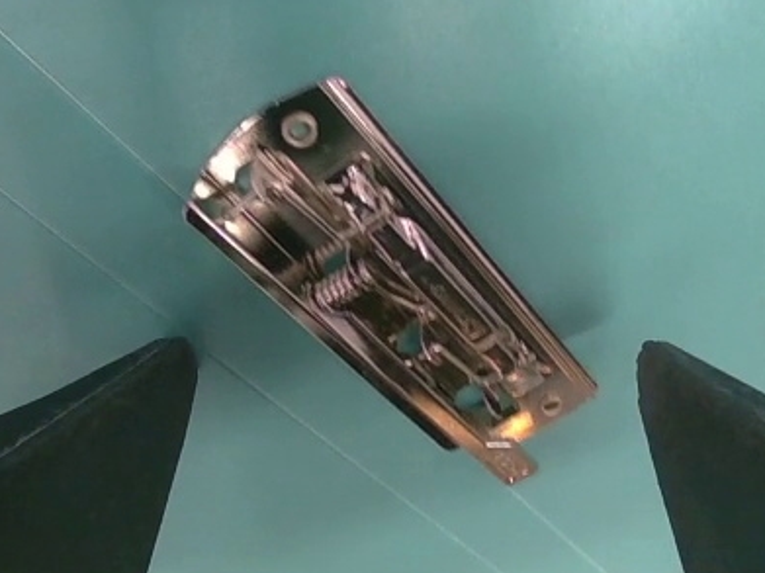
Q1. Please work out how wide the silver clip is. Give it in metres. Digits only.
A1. 0.036

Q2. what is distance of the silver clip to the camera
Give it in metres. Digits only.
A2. 0.139

